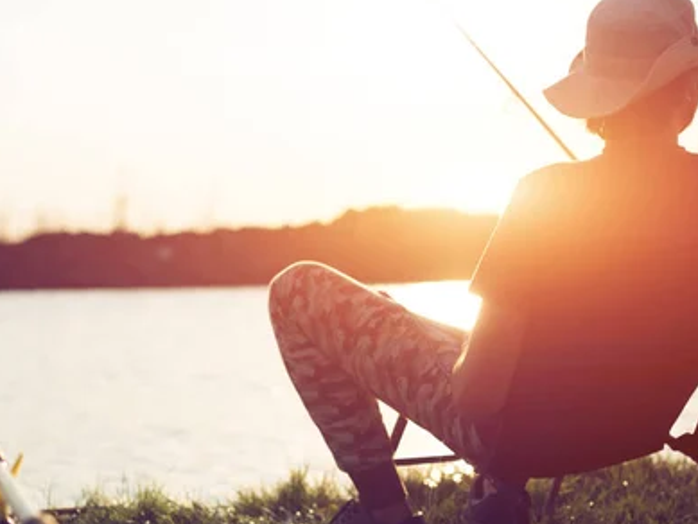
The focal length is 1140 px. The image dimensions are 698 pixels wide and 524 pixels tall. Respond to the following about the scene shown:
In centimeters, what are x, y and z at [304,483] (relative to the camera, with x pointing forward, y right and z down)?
(386, -15, 76)

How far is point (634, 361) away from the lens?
2285 mm

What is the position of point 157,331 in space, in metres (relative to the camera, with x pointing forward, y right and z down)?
(20.43, -3.45, 1.24)

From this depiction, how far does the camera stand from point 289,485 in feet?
12.7

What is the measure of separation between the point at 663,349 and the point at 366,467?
35.1 inches

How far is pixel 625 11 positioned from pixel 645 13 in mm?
38

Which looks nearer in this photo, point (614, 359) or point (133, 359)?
point (614, 359)

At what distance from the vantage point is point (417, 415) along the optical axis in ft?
8.64

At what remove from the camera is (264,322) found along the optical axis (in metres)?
23.2

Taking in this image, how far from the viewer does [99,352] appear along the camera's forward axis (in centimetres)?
1574

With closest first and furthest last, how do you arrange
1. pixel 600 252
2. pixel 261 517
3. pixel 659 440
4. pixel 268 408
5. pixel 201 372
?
1. pixel 600 252
2. pixel 659 440
3. pixel 261 517
4. pixel 268 408
5. pixel 201 372

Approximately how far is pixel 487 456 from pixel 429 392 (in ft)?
0.72

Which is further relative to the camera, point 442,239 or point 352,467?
point 442,239

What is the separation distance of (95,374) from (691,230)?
1090cm

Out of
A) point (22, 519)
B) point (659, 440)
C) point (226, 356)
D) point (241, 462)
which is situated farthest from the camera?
point (226, 356)

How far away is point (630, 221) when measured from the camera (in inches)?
85.3

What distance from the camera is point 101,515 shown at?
3.44m

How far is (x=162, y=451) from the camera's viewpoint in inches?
268

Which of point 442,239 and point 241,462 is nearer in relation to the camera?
point 241,462

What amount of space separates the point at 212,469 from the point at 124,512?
2.58 meters

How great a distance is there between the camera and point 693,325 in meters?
2.30

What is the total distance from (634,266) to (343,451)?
978 mm

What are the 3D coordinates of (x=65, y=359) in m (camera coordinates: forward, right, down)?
(14.50, -3.61, 1.25)
